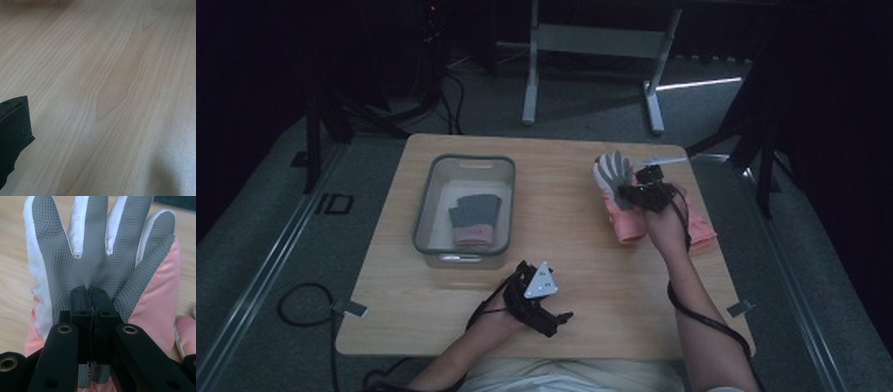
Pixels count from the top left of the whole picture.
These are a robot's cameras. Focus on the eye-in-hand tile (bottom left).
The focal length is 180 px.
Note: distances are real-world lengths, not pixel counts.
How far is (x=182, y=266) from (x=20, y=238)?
248mm

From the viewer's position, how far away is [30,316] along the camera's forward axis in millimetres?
212

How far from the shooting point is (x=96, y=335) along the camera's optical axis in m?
0.080

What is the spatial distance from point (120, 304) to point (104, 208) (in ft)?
0.240

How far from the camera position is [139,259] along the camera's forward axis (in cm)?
14.9

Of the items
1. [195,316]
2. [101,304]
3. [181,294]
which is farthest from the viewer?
[181,294]

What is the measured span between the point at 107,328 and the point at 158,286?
0.255 ft

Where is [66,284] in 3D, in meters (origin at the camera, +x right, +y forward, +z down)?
(-0.022, 0.119, -0.006)

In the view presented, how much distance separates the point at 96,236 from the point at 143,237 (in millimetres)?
42

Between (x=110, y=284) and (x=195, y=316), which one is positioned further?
(x=195, y=316)

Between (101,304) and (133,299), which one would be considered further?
(133,299)

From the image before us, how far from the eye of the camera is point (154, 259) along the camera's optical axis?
0.458 ft

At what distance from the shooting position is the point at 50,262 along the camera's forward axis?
111mm

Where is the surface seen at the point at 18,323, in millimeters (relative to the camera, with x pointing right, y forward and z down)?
(-98, 206, 37)

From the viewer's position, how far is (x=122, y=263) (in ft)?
0.469

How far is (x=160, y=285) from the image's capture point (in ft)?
0.469

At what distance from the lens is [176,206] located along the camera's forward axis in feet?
1.109

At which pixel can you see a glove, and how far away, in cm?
(100, 257), 13.4 cm
